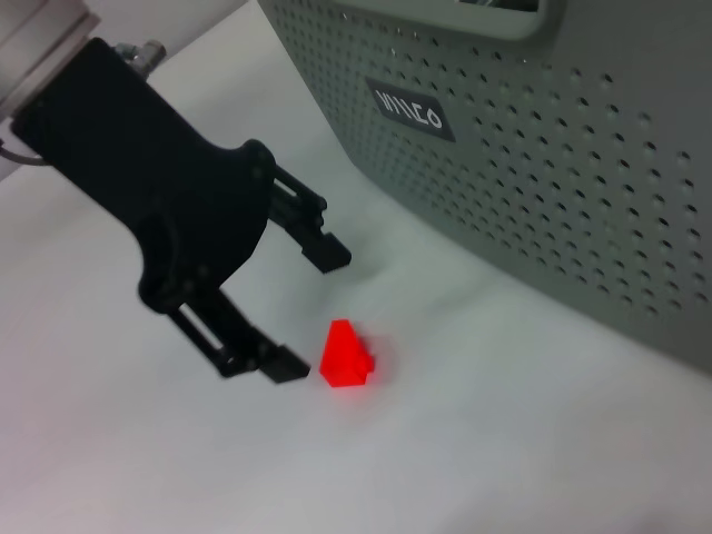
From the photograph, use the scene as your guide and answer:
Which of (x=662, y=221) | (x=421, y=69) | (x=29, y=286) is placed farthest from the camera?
(x=29, y=286)

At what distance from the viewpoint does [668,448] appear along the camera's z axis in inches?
9.69

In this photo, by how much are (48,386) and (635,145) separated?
38.8cm

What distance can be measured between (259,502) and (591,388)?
0.154m

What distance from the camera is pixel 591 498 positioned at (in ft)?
0.809

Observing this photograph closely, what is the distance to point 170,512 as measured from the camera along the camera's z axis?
32.6cm

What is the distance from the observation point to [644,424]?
25.5 centimetres

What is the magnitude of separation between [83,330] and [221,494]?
19.6cm

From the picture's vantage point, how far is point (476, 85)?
224mm

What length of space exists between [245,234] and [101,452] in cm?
18.7

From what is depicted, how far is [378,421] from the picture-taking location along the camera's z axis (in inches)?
12.15

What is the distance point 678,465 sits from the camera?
241 mm

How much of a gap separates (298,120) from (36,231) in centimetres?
25.8

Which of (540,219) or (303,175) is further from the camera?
(303,175)

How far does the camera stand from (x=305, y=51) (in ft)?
1.113

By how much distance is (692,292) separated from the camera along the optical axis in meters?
0.216

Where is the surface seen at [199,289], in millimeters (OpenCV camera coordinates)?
(-62, 7, 256)

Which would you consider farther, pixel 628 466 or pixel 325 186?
pixel 325 186

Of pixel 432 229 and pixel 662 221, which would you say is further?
pixel 432 229

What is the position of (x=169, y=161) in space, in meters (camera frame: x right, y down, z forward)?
(-0.071, -0.040, 0.250)

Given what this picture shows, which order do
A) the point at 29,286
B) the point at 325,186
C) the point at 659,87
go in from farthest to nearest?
the point at 29,286 → the point at 325,186 → the point at 659,87

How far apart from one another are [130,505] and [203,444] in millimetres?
46

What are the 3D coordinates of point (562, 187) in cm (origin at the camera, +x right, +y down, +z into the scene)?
(6.7, -2.8, 22.9)
